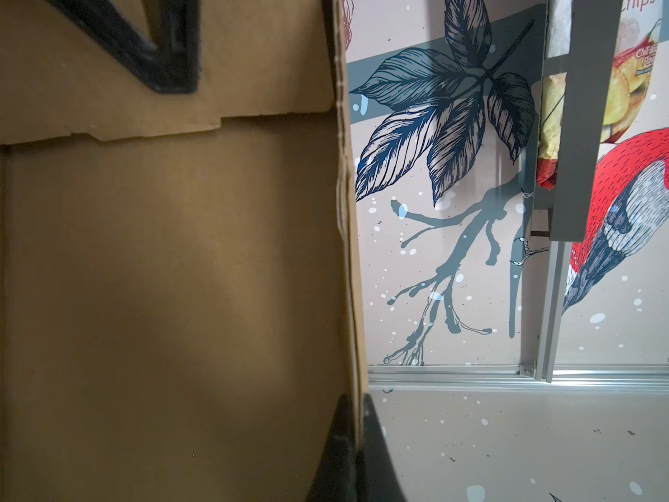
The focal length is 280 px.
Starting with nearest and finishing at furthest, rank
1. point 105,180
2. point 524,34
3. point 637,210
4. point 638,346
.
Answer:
point 105,180
point 524,34
point 637,210
point 638,346

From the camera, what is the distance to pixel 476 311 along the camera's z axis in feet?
1.977

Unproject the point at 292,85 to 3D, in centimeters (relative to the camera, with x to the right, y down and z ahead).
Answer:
(-1.5, -5.8, 10.7)

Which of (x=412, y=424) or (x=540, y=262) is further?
(x=412, y=424)

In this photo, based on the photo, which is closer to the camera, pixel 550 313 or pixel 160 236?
pixel 160 236

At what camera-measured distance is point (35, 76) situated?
0.344 feet

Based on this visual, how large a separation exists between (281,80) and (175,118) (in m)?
0.045

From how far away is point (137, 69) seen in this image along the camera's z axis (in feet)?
0.298

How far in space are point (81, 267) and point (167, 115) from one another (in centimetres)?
7.4

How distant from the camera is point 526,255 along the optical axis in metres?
0.521

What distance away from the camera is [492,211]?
503 mm

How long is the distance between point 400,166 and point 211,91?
0.445 metres

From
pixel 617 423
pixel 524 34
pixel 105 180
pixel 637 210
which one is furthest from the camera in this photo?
pixel 617 423

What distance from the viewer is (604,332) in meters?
0.546

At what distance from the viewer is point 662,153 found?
398 millimetres

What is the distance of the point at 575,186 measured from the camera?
12.14 inches

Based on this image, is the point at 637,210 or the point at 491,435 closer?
the point at 637,210

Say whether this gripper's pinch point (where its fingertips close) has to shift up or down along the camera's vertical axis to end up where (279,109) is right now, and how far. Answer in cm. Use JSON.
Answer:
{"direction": "up", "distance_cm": 10.1}

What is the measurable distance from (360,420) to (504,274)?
0.580 m

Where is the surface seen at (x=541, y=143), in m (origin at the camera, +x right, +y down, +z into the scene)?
(0.241, -0.117, 0.309)

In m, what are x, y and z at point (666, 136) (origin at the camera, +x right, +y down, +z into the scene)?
(0.506, -0.164, 0.388)

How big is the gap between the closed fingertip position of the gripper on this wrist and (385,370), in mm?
690

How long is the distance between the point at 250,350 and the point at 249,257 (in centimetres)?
3.8

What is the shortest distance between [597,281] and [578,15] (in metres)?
0.463

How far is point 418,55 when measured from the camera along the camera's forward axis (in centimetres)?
42.8

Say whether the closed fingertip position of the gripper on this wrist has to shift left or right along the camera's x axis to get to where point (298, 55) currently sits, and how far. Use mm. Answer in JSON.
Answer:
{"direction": "left", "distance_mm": 19}

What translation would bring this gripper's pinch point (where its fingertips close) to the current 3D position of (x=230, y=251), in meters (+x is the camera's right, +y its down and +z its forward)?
(-0.050, -0.049, 0.030)
